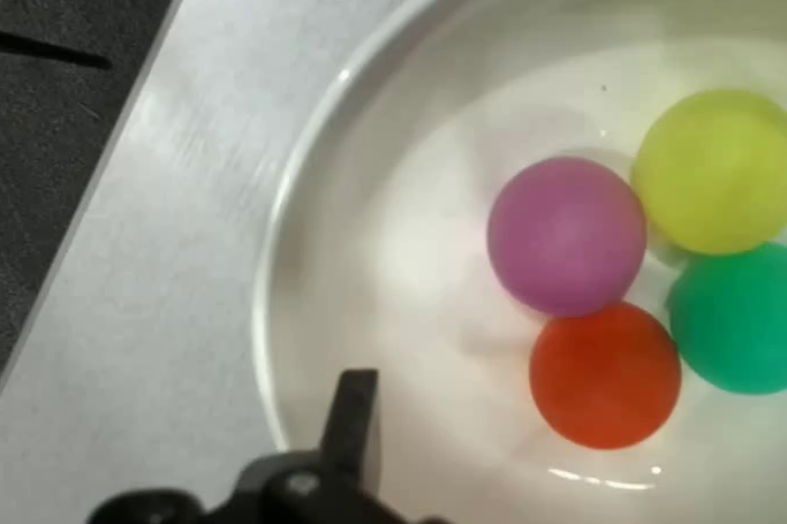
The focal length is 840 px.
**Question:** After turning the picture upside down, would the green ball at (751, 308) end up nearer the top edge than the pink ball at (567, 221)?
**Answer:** yes

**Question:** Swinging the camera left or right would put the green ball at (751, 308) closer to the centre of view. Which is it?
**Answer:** right

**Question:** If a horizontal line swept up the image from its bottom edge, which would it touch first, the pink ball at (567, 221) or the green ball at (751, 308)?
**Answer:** the green ball

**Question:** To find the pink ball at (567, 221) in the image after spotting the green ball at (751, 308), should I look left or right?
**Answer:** left

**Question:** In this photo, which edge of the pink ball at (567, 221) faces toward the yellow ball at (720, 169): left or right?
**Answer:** right

